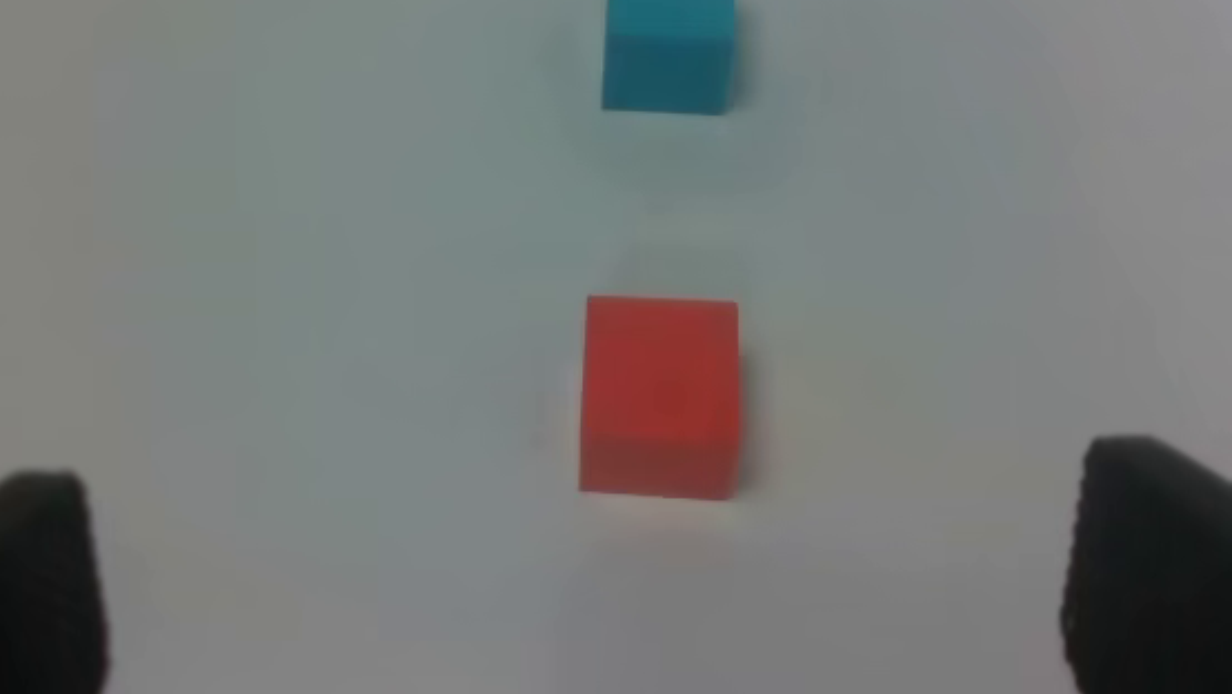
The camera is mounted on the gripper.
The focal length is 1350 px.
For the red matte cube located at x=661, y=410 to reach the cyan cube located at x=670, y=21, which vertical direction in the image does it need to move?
up
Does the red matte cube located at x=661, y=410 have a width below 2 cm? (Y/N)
N
